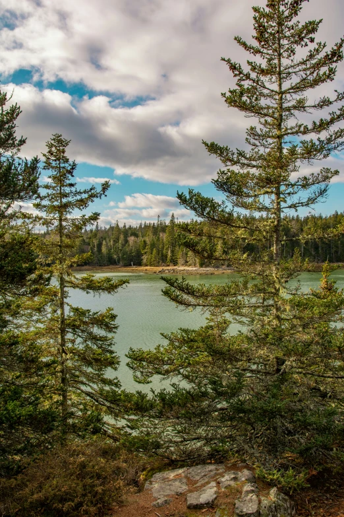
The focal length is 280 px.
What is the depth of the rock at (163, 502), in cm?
399.2
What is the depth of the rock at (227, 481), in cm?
409.6
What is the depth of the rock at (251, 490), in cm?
365.2
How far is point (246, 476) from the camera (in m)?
4.070
